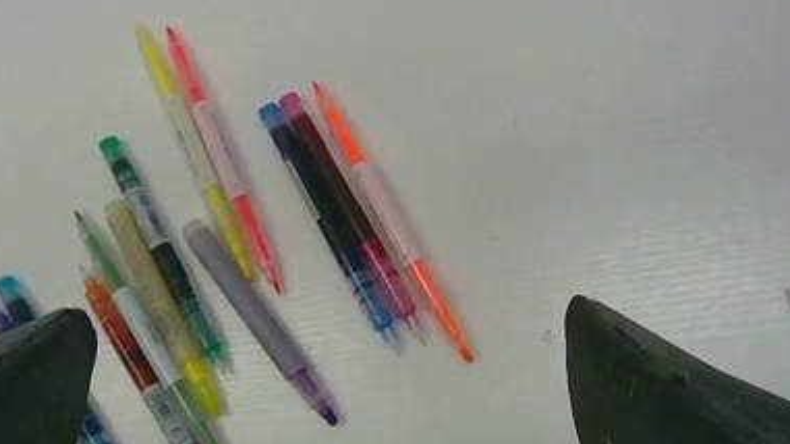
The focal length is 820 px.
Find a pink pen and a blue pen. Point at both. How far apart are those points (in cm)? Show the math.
Pink pen: at (214, 135), depth ≈ 35.9 cm
Blue pen: at (334, 229), depth ≈ 34.0 cm
Gap in the image plane ≈ 6.7 cm
Depth gap = 35.9 − 34.0 = 1.9 cm
Straight-line distance = √(gap in the image plane² + depth gap²) = √(6.7² + 1.9²) = 7.0 cm
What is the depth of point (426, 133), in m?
0.345
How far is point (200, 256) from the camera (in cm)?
34.6
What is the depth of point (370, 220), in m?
0.344
